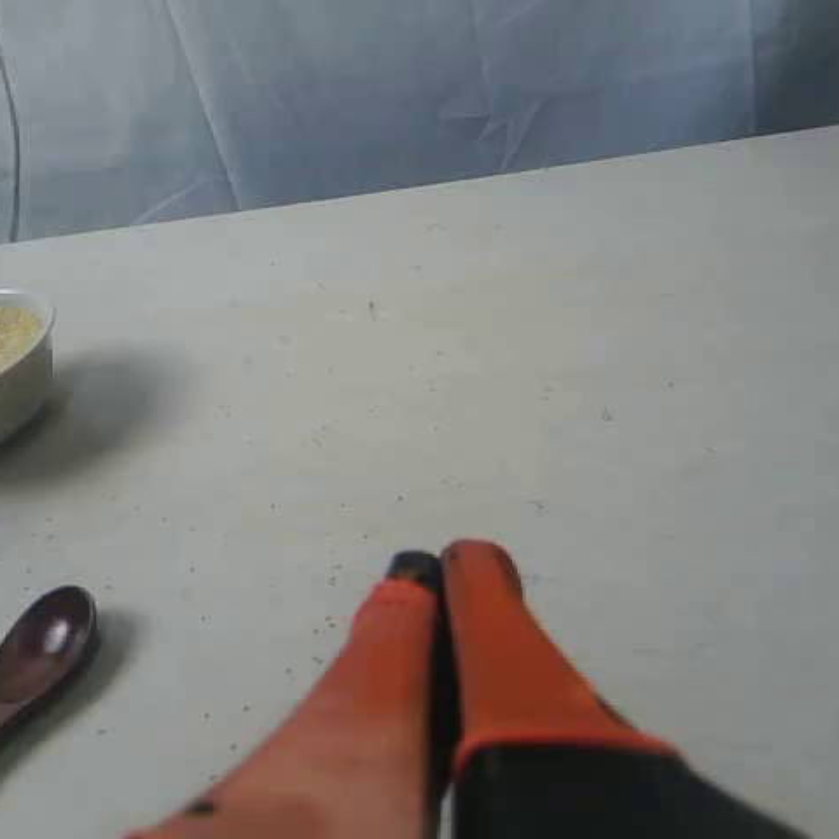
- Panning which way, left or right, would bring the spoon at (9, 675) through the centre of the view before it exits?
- Left.
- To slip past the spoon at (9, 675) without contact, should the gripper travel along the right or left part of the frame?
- Right.
